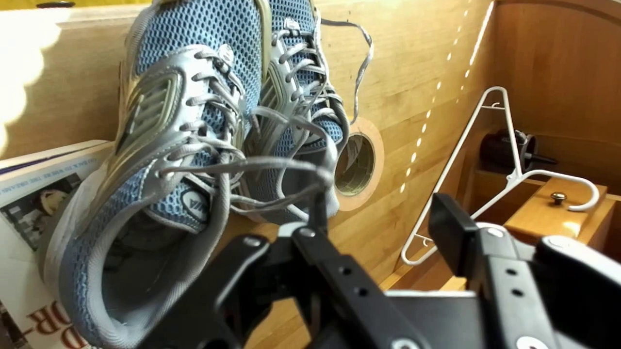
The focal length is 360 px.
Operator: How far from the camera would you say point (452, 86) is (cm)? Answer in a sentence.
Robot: That's 65.2 centimeters.
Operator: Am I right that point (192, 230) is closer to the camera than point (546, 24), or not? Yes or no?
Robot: Yes.
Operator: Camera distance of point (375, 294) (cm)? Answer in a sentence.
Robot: I'd estimate 8.6 centimeters.
